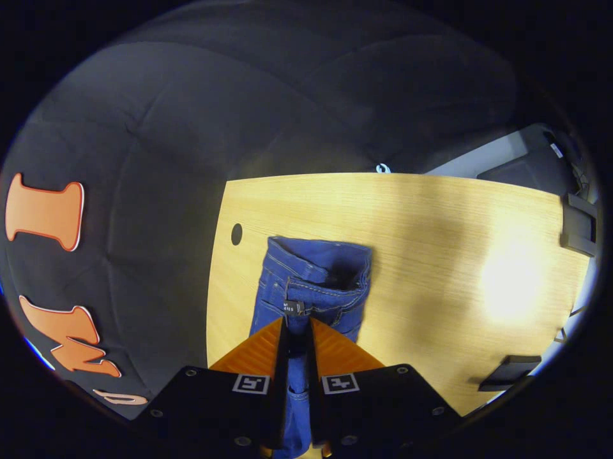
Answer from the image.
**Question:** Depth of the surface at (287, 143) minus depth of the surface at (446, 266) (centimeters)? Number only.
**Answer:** 40.2

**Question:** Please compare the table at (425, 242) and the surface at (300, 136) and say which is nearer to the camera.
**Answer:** table at (425, 242)

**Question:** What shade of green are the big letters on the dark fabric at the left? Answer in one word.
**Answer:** Orange

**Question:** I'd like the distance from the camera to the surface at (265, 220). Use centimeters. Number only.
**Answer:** 39.3

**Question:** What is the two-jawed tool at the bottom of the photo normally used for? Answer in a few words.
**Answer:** Grasping and picking up objects

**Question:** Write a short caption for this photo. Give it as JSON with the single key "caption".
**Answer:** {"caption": "A gripper reaches over blue denim clothing on a light wooden table"}

